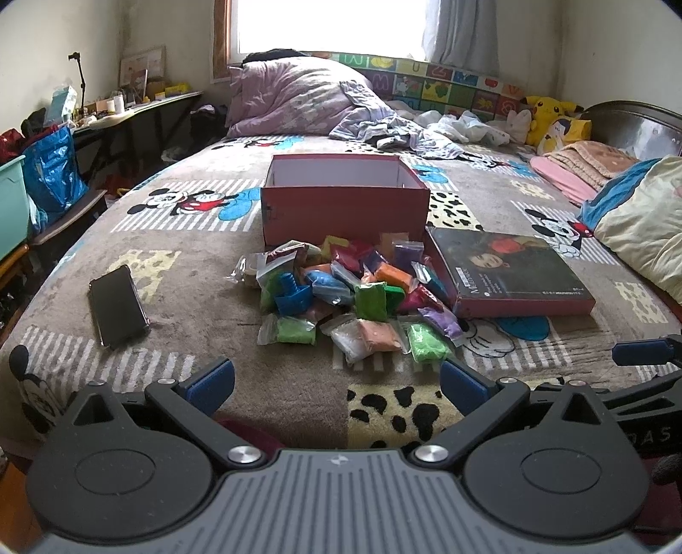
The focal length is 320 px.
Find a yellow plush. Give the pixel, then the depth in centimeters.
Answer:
(550, 114), 139.5 centimeters

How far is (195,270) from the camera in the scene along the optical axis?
1.504ft

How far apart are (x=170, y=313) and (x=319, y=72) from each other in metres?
1.375

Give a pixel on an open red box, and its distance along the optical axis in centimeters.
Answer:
[345, 209], 49.5 centimeters

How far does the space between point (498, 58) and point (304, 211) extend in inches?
75.20

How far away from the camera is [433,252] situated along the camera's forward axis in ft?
1.653

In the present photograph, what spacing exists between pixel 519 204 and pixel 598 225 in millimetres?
244

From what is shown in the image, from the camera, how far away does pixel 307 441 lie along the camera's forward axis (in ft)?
0.937

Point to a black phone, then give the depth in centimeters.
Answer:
[117, 304], 37.6 centimeters

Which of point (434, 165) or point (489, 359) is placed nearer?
point (489, 359)

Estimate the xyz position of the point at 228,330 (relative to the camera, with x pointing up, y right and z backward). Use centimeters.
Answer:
(-5.6, -13.5, -37.2)

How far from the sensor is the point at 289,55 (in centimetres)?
131.4

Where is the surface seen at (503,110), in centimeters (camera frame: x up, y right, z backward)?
(111.8, 106.0, -162.4)

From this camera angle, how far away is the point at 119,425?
0.194 ft

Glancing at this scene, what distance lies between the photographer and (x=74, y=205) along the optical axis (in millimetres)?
948

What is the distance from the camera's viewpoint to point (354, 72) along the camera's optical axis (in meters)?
1.409

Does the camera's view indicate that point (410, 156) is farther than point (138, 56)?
No

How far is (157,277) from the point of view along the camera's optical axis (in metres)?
0.437

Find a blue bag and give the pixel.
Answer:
[53, 170]

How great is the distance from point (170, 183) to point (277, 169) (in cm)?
38.5

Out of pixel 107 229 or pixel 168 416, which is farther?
pixel 107 229

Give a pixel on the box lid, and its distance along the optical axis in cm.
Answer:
[511, 273], 45.2 cm
